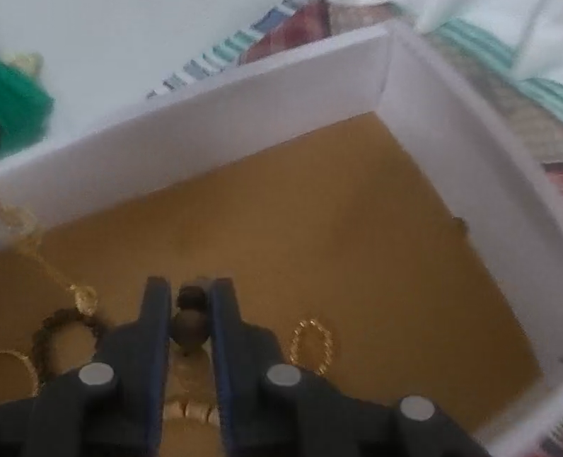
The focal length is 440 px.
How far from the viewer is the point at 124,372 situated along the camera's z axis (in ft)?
0.26

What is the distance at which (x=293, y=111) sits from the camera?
1.165 feet

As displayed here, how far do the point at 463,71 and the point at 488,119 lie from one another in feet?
0.63

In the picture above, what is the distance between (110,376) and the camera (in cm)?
7.4

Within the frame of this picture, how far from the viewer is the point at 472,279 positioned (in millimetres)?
321

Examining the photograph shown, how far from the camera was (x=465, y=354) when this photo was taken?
294 millimetres

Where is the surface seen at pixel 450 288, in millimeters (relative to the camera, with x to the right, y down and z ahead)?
(133, 48, 318)

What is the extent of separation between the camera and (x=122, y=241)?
0.34 m

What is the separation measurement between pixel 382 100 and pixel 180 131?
0.19 meters

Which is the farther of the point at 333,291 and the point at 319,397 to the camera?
the point at 333,291

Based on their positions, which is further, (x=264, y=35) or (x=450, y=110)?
(x=264, y=35)

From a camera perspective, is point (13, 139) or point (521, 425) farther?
point (13, 139)

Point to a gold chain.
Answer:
(25,233)

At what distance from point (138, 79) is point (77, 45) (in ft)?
0.44

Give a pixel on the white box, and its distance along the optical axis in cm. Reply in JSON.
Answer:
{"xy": [342, 82], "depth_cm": 34.9}

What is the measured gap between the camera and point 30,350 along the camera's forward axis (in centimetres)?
29.5

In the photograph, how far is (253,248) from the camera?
1.109ft

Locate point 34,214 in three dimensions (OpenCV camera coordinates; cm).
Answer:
(-20.4, -0.8, 32.1)

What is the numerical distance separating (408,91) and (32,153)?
0.988 feet
